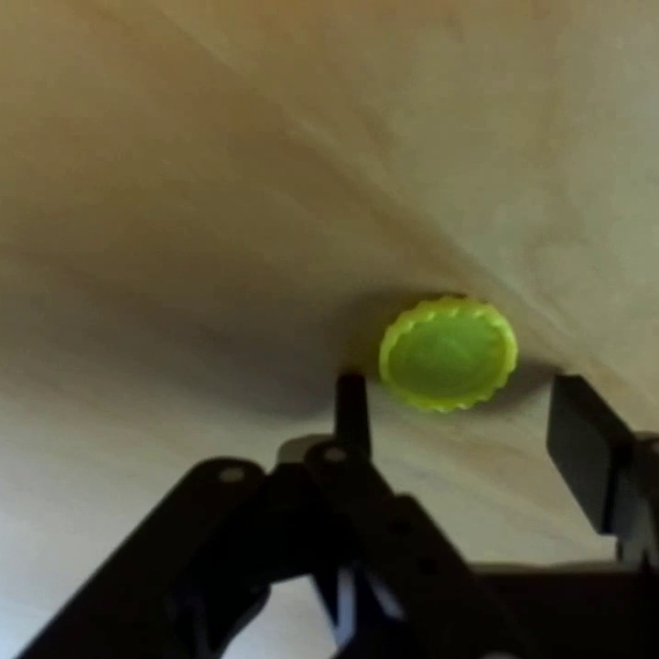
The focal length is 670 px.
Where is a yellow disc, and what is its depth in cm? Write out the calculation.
Position in the image: (448, 355)
Edge pixels: (379, 346), (516, 362)
Span in the image = sqrt((516 - 379)**2 + (362 - 346)**2) = 138 px
Physical span ~ 3.2 cm
Depth = focal length * physical span / span in the image = 670 * 3.2 / 138 = 15.5 cm
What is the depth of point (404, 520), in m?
0.097
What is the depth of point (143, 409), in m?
0.171
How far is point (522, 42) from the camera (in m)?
0.117
